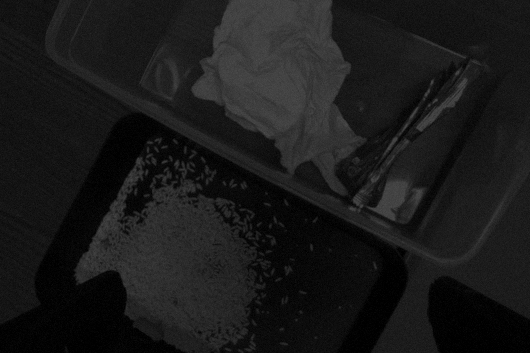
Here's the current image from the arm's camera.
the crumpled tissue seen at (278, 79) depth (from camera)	10.4 inches
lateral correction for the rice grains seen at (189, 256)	left
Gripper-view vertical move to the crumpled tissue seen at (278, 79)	up
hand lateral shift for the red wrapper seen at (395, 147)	right by 3.5 inches
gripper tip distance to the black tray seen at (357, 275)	8.0 inches
